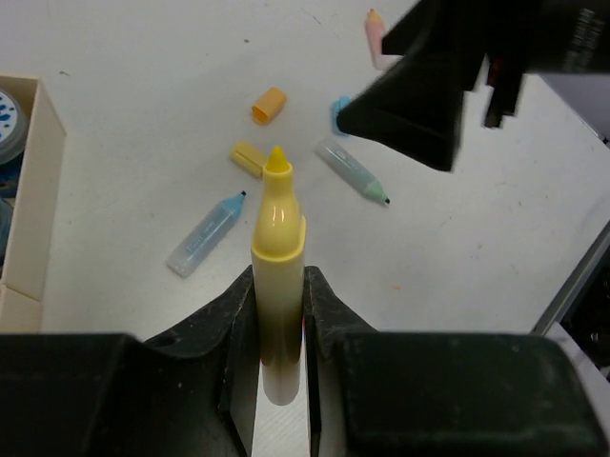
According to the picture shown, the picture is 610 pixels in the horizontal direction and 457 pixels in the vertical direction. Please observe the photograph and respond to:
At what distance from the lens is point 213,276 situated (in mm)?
350

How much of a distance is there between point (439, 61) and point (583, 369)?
1.403 feet

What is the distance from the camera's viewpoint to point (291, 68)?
1.512 feet

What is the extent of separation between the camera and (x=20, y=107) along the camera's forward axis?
11.06 inches

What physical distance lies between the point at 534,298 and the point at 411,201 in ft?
0.613

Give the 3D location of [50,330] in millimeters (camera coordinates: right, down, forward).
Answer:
(-201, 80, 301)

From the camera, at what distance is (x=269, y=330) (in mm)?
116

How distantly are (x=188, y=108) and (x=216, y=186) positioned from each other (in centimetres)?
9.7

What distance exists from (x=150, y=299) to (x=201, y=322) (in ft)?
0.873

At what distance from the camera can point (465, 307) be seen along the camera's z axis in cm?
41.1

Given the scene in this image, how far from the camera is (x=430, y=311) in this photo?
397 mm

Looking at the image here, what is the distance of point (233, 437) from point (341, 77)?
1.547 ft

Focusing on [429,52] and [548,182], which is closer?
[429,52]

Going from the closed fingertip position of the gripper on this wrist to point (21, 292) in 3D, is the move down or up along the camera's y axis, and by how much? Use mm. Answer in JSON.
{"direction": "down", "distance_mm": 27}

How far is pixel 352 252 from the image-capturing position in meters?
0.397

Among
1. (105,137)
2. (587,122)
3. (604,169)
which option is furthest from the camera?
(587,122)

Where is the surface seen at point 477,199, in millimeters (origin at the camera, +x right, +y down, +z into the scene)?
(225, -41, 469)

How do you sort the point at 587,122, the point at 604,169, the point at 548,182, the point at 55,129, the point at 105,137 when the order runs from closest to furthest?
the point at 55,129 < the point at 105,137 < the point at 548,182 < the point at 604,169 < the point at 587,122

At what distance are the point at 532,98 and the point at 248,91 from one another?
0.440 metres

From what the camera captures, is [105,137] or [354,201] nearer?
[105,137]

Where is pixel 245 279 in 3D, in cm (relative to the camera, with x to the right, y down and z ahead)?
(-1.7, 1.6, 12.4)

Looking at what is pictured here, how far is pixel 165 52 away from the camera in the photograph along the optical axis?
1.377ft

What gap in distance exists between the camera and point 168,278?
339 millimetres

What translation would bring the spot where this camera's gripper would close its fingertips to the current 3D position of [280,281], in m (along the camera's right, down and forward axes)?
(0.001, -0.003, -0.048)

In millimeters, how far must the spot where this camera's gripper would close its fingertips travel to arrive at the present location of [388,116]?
119

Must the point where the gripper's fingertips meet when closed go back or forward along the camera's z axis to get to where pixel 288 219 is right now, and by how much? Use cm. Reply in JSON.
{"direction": "back", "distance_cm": 5.6}
